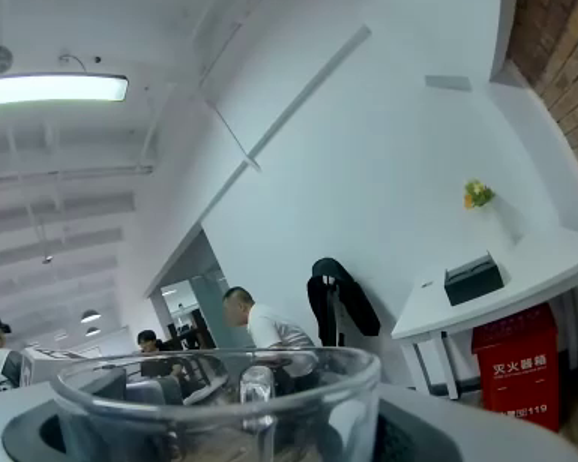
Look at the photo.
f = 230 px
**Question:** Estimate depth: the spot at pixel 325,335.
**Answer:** It's roughly 113.2cm from the lens.

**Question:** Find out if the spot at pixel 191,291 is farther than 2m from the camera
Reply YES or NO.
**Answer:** YES.

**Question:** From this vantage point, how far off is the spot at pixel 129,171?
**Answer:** It's roughly 251.2cm from the lens.

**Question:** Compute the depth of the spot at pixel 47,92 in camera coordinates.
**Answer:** Maybe 80.9cm.

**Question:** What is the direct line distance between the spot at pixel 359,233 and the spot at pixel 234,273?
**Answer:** Looks like 128.1cm.

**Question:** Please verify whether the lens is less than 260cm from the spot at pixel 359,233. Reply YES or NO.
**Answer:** YES.

